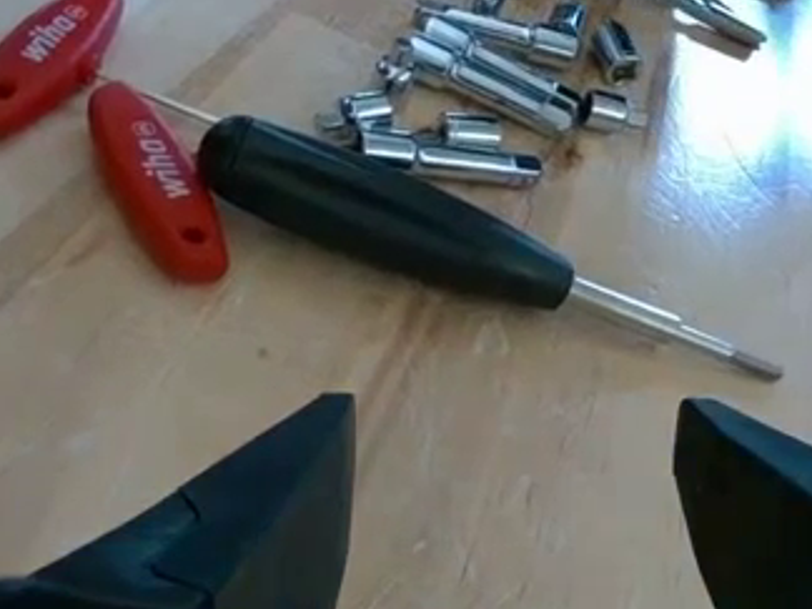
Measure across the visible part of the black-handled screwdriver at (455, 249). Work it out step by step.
Physical span ≈ 2.6 cm
Opposite edges: (441, 283), (473, 207)
Apparent span = √((473 - 441)² + (283 - 207)²) = 82 px
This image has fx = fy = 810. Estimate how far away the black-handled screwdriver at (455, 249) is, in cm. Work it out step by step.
Distance from the camera = focal length × physical span / apparent span = 810 × 2.6 / 82 = 25.7 cm
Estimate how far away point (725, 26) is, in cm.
42.1
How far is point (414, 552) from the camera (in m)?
0.20
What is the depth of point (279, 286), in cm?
24.2
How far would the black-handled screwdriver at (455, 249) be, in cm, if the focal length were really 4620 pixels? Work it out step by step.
Distance from the camera = focal length × physical span / apparent span = 4620 × 2.6 / 82 = 146.5 cm
